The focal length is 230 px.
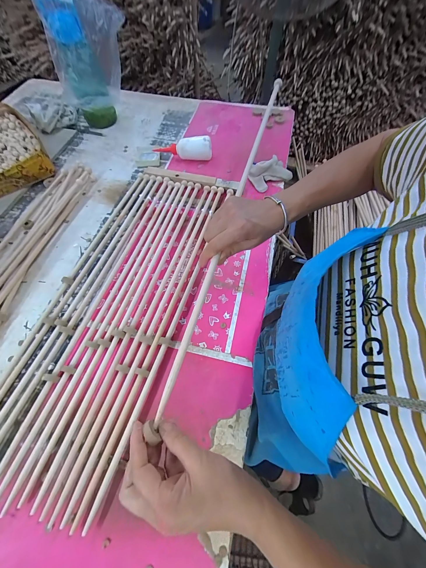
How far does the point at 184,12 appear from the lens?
107.2cm

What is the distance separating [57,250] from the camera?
543mm

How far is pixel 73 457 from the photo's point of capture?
0.345m

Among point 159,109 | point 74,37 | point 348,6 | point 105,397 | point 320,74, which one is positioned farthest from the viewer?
point 320,74

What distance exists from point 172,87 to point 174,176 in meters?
0.935

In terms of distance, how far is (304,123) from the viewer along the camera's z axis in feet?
4.312

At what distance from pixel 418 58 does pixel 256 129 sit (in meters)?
0.969

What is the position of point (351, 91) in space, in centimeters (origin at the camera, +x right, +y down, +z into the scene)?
(71.3, -99.0, 116.2)

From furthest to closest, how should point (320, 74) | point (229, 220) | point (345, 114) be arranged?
point (345, 114), point (320, 74), point (229, 220)

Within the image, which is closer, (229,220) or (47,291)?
(229,220)

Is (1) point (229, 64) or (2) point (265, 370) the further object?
(1) point (229, 64)

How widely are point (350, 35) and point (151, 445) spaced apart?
1.634 metres

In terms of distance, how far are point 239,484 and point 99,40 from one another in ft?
3.340

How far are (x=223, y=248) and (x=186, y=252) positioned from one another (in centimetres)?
21.4

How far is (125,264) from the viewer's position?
20.56 inches

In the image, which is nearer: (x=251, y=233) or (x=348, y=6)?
(x=251, y=233)

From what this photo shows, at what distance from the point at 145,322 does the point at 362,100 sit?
61.68 inches

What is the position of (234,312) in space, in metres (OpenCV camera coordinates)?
(0.044, 0.059, 0.462)

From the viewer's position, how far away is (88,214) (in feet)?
1.950

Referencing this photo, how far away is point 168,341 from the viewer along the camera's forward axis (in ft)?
1.386

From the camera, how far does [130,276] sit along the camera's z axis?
504mm

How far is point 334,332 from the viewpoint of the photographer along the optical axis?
23.6 centimetres

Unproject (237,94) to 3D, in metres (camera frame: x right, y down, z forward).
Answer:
(0.150, -1.142, 1.364)
